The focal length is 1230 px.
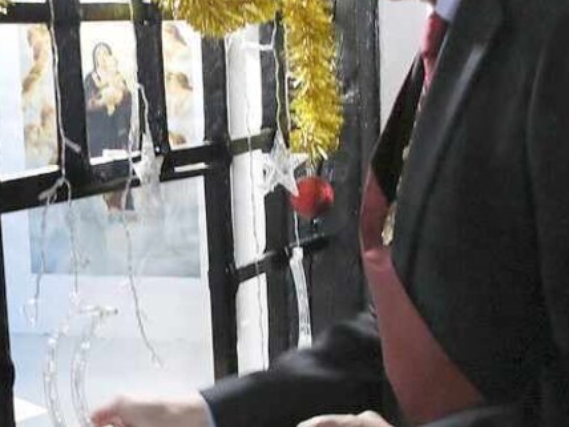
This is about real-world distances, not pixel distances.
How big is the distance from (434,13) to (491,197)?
0.84 feet

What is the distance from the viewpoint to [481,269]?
1.17m

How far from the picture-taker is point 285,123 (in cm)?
204

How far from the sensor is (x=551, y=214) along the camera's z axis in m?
1.10

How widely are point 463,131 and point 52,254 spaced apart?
1807 mm

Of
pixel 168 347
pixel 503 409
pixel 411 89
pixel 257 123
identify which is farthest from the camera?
pixel 168 347

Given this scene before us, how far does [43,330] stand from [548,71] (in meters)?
2.00

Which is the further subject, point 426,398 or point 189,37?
point 189,37

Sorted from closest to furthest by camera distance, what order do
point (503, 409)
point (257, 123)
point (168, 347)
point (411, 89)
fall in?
point (503, 409)
point (411, 89)
point (257, 123)
point (168, 347)

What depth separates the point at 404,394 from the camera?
128cm

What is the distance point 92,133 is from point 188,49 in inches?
10.0

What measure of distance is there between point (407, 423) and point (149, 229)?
4.77 ft

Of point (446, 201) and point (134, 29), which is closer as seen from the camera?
point (446, 201)

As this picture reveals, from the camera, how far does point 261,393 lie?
1487mm

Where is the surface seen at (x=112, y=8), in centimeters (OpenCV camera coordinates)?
(-21, -25, 153)

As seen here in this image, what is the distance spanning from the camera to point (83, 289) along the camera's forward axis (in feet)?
9.12

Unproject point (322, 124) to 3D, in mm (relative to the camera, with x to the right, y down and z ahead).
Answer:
(58, -144, 2039)

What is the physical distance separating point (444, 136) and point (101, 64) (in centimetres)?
117

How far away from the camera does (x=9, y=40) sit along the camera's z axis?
8.47 ft

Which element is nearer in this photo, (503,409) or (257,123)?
(503,409)

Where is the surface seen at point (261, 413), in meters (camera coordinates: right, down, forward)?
(-0.03, 0.24, 1.48)

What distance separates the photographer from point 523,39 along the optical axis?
1.17 m

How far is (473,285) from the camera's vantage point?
1.18 m
